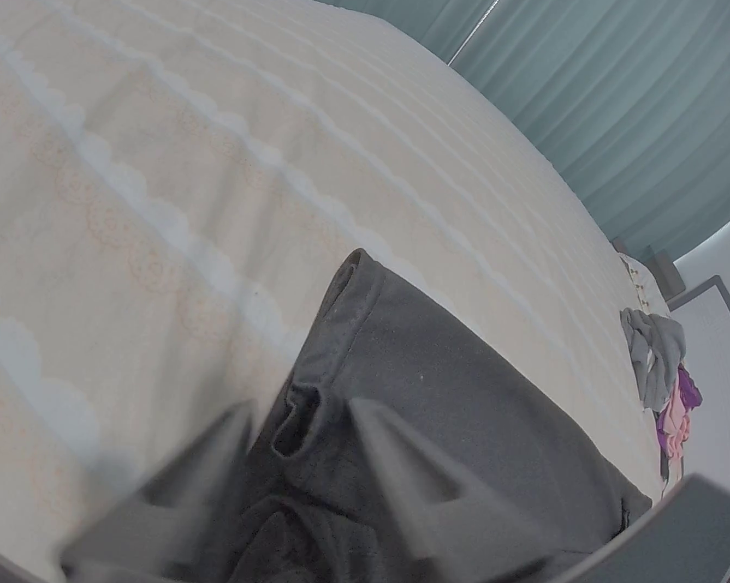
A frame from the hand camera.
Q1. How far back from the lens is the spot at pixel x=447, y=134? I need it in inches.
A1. 13.3 inches

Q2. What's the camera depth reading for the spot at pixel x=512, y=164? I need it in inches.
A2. 19.5 inches

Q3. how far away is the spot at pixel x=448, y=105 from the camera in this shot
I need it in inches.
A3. 17.5 inches

